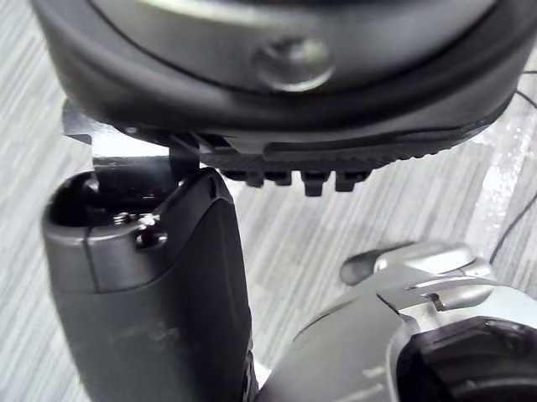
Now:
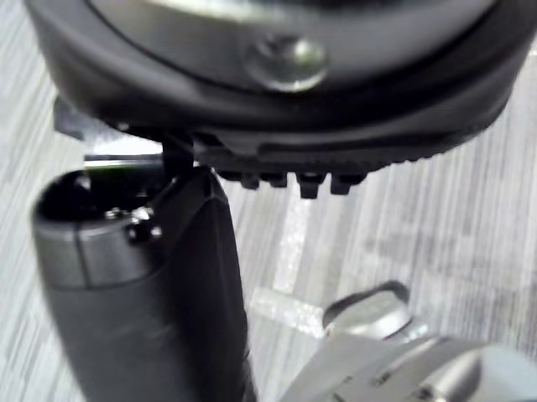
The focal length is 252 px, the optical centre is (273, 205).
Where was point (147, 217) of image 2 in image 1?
moved
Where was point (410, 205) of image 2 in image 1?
[284, 246]
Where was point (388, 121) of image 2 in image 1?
on the gripper
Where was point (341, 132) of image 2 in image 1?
on the gripper
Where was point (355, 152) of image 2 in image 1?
on the gripper
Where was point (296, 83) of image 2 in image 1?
moved
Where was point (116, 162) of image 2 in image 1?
moved
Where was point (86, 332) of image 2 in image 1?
moved
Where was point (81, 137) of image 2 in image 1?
moved
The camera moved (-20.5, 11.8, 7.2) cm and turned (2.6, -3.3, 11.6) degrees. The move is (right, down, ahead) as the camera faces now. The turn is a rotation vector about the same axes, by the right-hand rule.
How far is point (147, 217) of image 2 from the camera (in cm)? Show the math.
Match in image 1: it moved, so can't triangulate
Depth by eye ≈ 4.7 cm
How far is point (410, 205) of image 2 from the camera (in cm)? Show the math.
Match in image 1: (284, 246)
Lens distortion: small
Corrected for the turn = (284, 246) rotated by (-2.6, 3.3, -11.6) degrees = (308, 253)
Shift in x = 308 - 410 = -102 px
Pixels from centre = 308 - 273 = 35 px
Depth = (focal length × move right - pixels from centre × move ahead) / shift = (252 × (-20.5) - 35 × 7.2) / (-102) = (-5166 - 252) / (-102) = -5418 / (-102) = 53.1 cm
